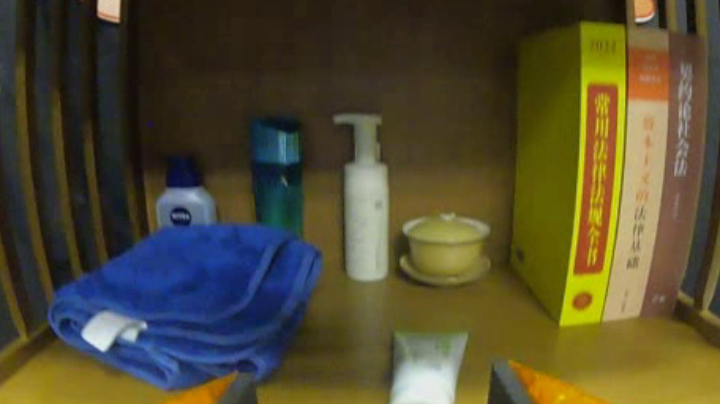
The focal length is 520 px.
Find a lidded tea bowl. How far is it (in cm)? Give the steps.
Location: (446, 245)
Edge pixels: (403, 250), (487, 250)
Apparent size = 487 − 403 = 84 px
Real size ≈ 7.9 cm
Distance = focal length × real size / apparent size = 520 × 7.9 / 84 = 48.9 cm
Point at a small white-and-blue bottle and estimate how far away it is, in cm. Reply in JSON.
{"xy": [182, 201], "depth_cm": 49.0}
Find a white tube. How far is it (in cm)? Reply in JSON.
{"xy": [423, 385], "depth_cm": 26.2}
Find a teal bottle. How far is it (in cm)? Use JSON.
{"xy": [277, 169], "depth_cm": 48.8}
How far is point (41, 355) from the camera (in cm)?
30.9
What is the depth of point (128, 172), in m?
0.50
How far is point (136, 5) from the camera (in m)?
0.49
